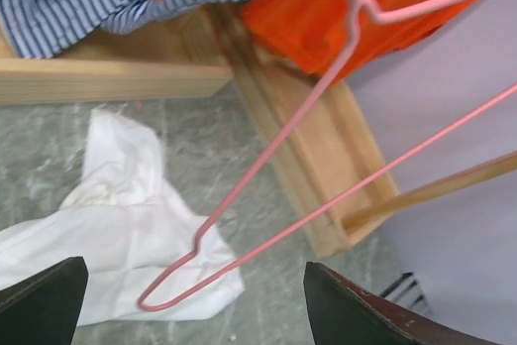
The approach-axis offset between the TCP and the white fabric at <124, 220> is 15.5 centimeters.
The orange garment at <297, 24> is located 35.9 centimeters from the end effector's fingertips.
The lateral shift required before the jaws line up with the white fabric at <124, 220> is 7.8 centimeters left.
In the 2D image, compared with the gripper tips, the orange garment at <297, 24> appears higher.
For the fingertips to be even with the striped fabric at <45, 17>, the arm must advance 31.3 centimeters.
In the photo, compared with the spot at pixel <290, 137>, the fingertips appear lower.
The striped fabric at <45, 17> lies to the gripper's left.
